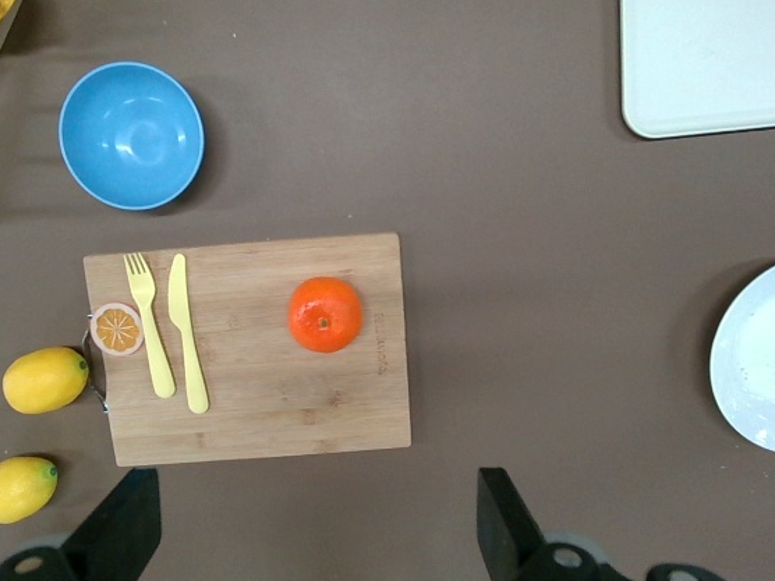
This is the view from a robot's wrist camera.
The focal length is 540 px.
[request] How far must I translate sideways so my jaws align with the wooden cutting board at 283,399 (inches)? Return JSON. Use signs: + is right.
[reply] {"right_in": -2.6}
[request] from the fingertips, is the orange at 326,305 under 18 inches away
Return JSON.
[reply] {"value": true}
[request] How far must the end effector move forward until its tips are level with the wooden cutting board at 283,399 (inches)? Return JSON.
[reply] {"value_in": 16.3}
